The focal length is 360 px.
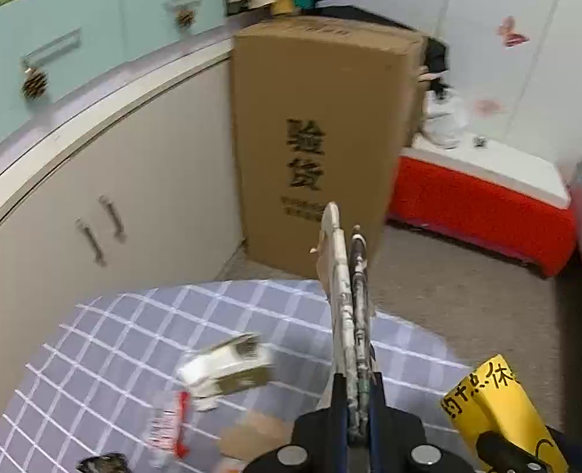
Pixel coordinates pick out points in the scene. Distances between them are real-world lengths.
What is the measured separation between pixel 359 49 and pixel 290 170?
0.41 metres

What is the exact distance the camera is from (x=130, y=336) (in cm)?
33.4

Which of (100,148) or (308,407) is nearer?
(308,407)

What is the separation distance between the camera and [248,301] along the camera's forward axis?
0.36m

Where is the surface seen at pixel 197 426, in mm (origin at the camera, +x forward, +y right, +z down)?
(268, -86, 156)

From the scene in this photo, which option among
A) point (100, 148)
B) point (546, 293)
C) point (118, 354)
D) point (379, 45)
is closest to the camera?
point (118, 354)

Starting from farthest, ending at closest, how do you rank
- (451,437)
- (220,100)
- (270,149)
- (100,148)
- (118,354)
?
(270,149) → (220,100) → (100,148) → (118,354) → (451,437)

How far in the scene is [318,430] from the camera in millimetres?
82

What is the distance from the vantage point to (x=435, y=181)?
120.9cm

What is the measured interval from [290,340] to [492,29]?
138.3 centimetres

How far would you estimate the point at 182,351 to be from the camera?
1.055 ft

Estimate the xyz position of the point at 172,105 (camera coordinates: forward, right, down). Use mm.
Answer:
(745, -274, -300)

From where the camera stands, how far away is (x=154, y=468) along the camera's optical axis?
24.0 cm

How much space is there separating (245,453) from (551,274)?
1489 millimetres

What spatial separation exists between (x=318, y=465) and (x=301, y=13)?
4.018 feet

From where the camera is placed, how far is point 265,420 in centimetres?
26.2

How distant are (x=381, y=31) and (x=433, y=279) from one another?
2.952 feet

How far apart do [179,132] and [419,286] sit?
96.2 cm

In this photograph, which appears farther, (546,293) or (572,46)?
(546,293)

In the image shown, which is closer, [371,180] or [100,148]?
[100,148]

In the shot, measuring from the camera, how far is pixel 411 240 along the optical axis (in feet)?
4.65

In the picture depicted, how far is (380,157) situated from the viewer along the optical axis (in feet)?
2.87

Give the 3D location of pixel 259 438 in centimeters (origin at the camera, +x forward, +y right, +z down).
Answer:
(24.2, -2.9, 15.2)
